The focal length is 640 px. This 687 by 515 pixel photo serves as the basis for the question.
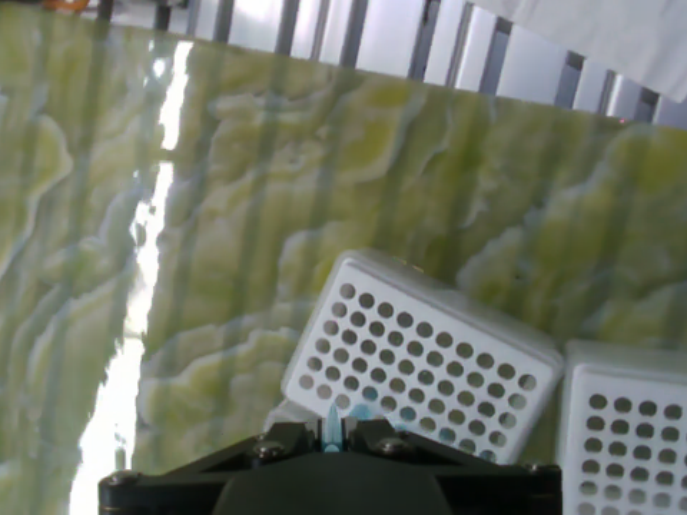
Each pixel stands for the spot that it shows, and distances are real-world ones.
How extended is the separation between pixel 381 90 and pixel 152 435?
0.859ft

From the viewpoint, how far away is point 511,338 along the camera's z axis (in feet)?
1.01

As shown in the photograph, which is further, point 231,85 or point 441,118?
point 231,85

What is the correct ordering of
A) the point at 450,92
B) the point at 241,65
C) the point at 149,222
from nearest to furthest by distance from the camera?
the point at 450,92 < the point at 241,65 < the point at 149,222

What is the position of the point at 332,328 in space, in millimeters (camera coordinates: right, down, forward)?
(-5, 36, 326)

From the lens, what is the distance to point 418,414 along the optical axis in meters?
0.32

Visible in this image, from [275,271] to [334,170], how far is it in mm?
70

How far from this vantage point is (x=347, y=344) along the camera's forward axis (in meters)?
0.32

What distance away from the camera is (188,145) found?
1.292 feet

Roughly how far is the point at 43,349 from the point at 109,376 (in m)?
0.05

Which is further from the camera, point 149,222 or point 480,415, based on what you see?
point 149,222

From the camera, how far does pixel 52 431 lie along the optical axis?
440 mm

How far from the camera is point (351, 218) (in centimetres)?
37.4

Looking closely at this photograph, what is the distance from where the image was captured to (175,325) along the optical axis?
40.9 centimetres

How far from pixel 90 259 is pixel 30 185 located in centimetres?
6.4

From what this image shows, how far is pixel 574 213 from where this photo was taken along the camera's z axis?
343 millimetres

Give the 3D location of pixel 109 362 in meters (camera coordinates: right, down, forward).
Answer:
(-0.153, 0.069, 0.424)

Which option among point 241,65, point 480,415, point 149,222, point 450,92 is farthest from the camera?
point 149,222

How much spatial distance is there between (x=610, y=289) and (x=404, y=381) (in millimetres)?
122

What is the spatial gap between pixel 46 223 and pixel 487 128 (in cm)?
28.6

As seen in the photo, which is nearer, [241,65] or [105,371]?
[241,65]

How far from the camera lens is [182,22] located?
387 millimetres

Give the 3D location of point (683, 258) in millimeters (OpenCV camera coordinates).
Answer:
(174, 0, 333)
